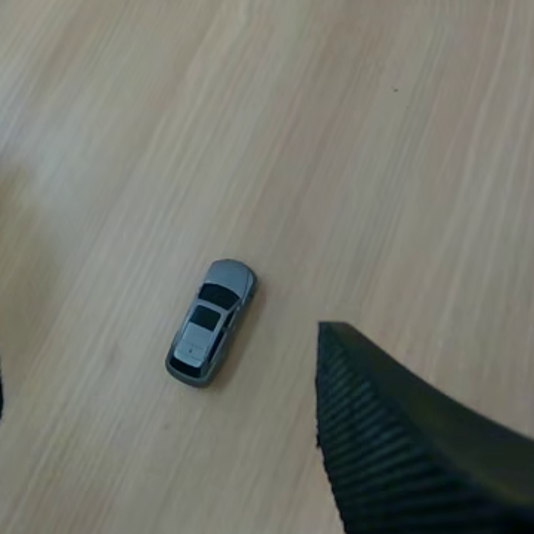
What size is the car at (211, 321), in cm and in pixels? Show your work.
Actual span ≈ 6.6 cm
Endpoints: (182, 381), (241, 264)
Span in pixels = √((241 - 182)² + (381 - 264)²) = 131 px
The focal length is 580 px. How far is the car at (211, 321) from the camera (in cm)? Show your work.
Distance = focal length × actual span / span in pixels = 580 × 6.6 / 131 = 29.2 cm
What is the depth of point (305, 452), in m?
0.270
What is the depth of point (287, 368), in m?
0.291
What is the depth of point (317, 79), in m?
0.369
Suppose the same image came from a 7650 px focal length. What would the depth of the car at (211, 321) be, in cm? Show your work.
Distance = focal length × actual span / span in pixels = 7650 × 6.6 / 131 = 385.4 cm
